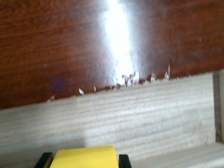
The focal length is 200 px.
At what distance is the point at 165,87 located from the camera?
0.834ft

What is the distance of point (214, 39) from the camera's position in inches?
6.58

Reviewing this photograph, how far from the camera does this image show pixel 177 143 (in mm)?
265

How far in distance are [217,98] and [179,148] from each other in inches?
3.29

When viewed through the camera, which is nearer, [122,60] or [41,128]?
[122,60]

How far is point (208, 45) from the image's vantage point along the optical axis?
16.6 centimetres

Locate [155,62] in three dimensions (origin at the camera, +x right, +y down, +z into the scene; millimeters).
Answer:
(33, -17, 156)

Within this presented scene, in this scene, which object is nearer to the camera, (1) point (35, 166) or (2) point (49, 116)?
(1) point (35, 166)

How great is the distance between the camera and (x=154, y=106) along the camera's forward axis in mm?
253

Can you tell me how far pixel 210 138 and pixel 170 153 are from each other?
0.064 metres

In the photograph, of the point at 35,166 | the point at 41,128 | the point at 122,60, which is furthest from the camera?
the point at 41,128

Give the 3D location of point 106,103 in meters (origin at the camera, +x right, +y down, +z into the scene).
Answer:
(-0.007, 0.023, 0.238)

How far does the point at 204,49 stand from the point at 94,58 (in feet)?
0.298

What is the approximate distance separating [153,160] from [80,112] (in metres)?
0.112

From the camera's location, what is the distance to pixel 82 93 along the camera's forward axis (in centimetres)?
14.3

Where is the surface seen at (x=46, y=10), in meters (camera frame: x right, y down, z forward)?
(-0.045, -0.051, 0.136)

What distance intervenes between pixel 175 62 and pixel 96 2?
0.076m

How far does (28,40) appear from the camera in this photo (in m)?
0.134

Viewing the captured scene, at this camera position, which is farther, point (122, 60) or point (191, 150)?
point (191, 150)

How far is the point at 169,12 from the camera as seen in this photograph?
157 mm

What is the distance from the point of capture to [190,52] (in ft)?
0.532

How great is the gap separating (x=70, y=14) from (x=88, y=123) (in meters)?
0.136

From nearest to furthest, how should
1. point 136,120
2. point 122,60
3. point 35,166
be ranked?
point 35,166 < point 122,60 < point 136,120
